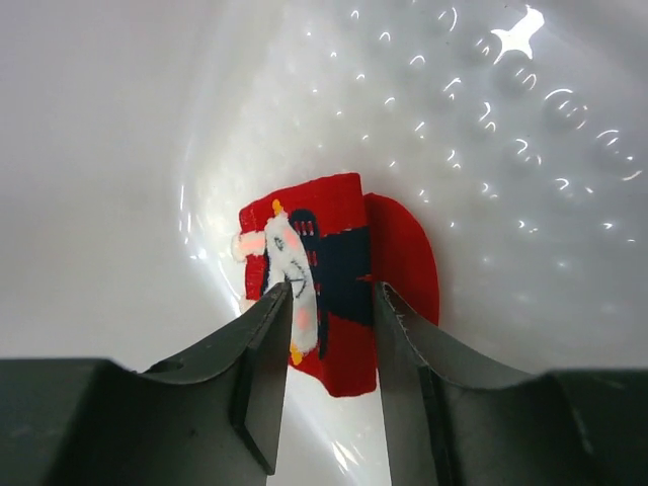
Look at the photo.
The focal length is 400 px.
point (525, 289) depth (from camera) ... 13 centimeters.
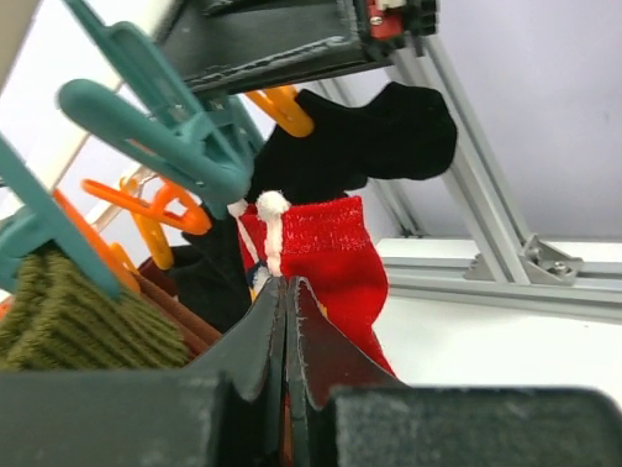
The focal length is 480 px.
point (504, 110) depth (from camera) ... 60 centimeters.
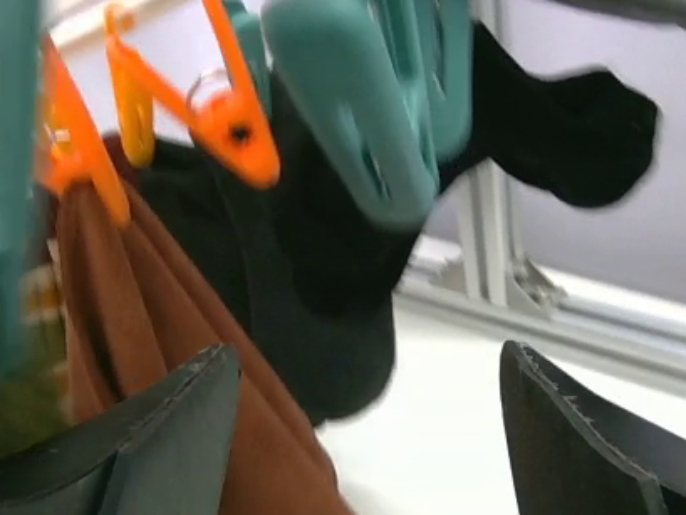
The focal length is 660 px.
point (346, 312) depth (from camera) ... 34 centimeters.
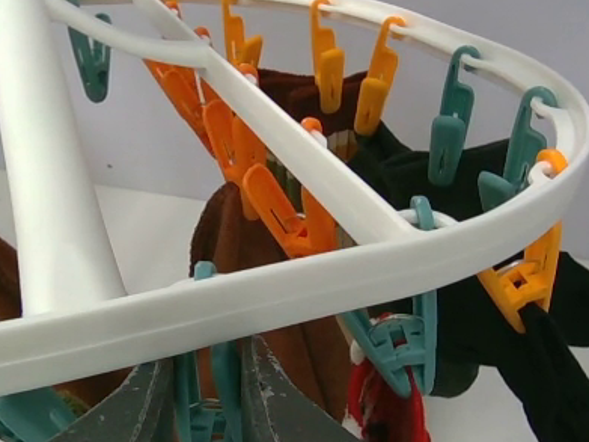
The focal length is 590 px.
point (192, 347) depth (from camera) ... 12 centimeters.
